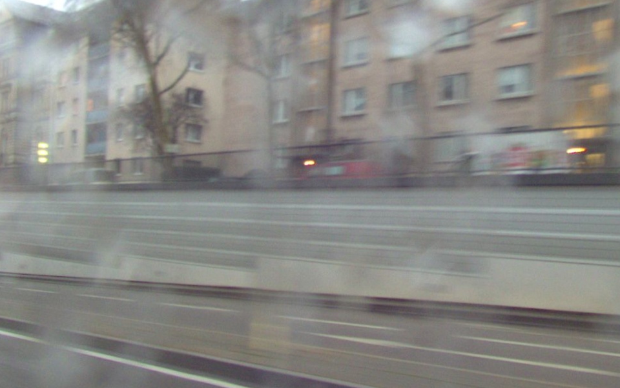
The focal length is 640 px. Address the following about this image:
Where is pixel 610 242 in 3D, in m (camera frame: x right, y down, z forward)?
(6.06, 0.95, 12.69)

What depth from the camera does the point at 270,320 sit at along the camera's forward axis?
1945 cm

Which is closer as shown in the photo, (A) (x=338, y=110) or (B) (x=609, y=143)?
(B) (x=609, y=143)

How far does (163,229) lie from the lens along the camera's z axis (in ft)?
78.7

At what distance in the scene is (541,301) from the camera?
1354 centimetres

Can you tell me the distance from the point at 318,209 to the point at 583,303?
791cm

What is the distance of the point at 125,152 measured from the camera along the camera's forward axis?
54.4m

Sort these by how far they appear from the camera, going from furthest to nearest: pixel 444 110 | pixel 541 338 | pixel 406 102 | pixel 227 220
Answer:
pixel 406 102 → pixel 444 110 → pixel 227 220 → pixel 541 338

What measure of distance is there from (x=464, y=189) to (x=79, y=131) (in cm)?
5204

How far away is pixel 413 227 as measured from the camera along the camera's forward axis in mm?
16132

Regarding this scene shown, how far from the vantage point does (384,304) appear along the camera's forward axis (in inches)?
620

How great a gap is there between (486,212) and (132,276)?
1538 centimetres

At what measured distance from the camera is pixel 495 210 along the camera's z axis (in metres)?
14.5

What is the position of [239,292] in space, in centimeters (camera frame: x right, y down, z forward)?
(-214, 293, 1970)

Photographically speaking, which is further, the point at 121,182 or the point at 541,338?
the point at 121,182

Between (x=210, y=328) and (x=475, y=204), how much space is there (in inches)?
415

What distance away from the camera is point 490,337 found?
560 inches

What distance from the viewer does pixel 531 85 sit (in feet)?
95.0

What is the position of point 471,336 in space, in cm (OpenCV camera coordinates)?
(375, 320, 1461)

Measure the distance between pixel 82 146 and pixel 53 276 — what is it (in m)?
32.5

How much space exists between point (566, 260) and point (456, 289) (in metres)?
2.72

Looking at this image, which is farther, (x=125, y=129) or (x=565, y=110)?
(x=125, y=129)

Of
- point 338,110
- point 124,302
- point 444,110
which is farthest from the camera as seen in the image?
point 338,110
